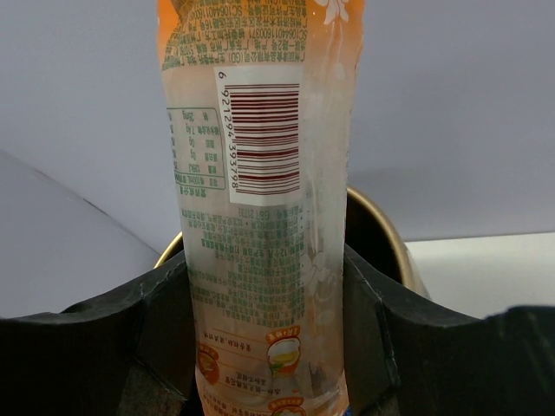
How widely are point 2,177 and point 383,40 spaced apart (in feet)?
1.853

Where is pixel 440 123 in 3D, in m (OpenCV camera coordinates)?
(0.140, -0.074, 0.305)

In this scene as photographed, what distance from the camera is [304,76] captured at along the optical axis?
8.8 centimetres

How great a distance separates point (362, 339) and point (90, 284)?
2.086 ft

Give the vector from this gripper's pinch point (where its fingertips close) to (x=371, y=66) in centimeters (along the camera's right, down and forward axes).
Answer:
(7.6, -13.1, 12.4)

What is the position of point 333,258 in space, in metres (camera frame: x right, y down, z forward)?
(0.015, 0.017, 0.109)

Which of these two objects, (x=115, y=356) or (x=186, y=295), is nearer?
(x=115, y=356)

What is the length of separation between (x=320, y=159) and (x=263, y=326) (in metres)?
0.052

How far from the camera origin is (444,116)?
0.298 metres

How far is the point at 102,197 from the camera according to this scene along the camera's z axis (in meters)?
0.571

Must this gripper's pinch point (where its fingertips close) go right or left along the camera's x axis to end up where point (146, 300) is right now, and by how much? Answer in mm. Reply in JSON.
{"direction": "left", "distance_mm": 28}

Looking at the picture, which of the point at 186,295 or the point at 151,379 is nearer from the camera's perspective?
the point at 151,379

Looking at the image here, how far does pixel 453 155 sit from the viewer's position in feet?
1.094

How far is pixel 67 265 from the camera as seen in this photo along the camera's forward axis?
570 millimetres

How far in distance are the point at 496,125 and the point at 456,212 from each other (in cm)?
13.9

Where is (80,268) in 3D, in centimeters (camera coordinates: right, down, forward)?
(-35.7, 10.9, 58.7)

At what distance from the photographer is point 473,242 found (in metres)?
0.437

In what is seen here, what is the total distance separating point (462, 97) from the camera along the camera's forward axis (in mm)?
279

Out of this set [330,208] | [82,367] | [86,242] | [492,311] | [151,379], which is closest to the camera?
[82,367]

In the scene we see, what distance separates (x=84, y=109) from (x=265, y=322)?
1.302ft

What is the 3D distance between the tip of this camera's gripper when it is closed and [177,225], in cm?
48.6

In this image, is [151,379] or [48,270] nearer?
[151,379]

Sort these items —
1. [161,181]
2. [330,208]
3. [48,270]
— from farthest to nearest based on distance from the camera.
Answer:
[48,270] > [161,181] > [330,208]

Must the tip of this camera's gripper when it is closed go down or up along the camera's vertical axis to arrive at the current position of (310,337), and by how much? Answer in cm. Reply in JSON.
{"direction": "down", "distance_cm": 2.3}

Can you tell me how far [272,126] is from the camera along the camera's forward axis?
0.088 meters

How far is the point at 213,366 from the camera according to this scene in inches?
4.39

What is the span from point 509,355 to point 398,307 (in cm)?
4.2
